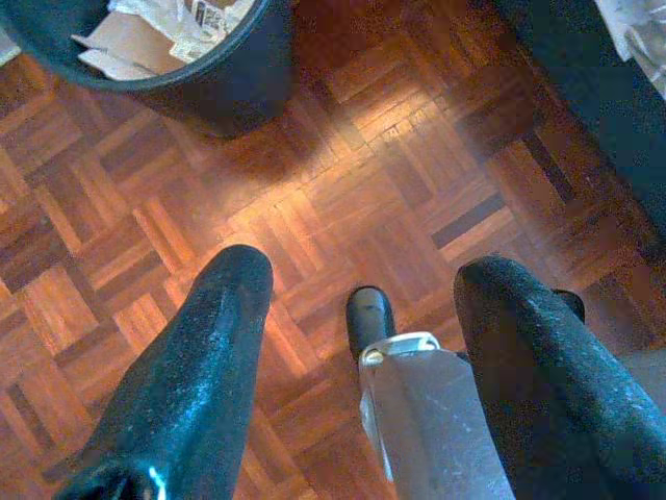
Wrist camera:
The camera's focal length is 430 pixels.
range to the spot at pixel column 98, row 406 (centimetres): 64.8
the spot at pixel column 318, row 411 camera range (centimetres): 63.4
the spot at pixel column 514, row 71 depth (from camera) (centimetres): 62.5
the spot at pixel column 184, row 176 vs the spot at pixel column 515, row 478 nearer camera: spot at pixel column 515, row 478
distance the spot at pixel column 318, row 411 to the spot at pixel column 515, row 478 (centimetres): 59.8
the spot at pixel column 362, row 61 distance to camera (centimetres): 63.8
